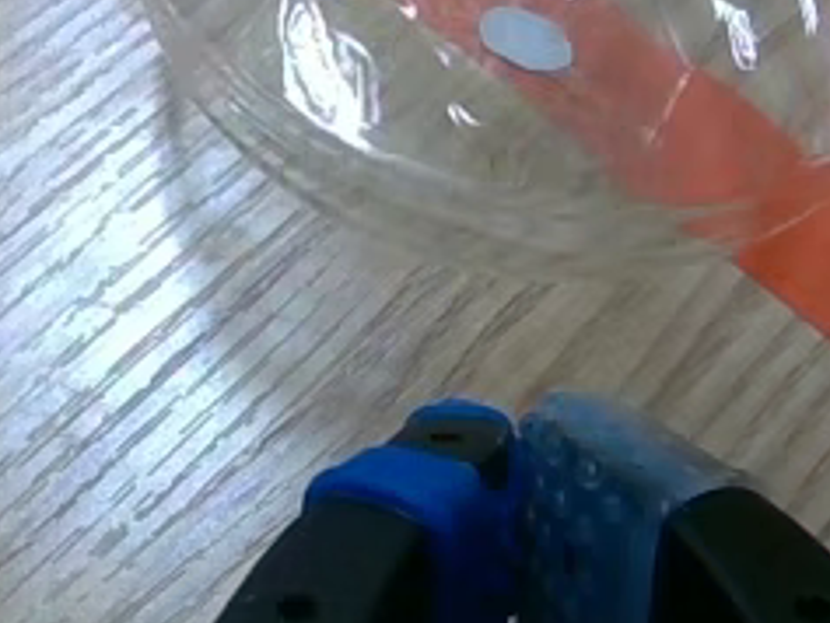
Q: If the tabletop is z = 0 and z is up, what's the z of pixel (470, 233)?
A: 0.0 cm.
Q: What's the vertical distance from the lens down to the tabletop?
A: 13.3 cm.
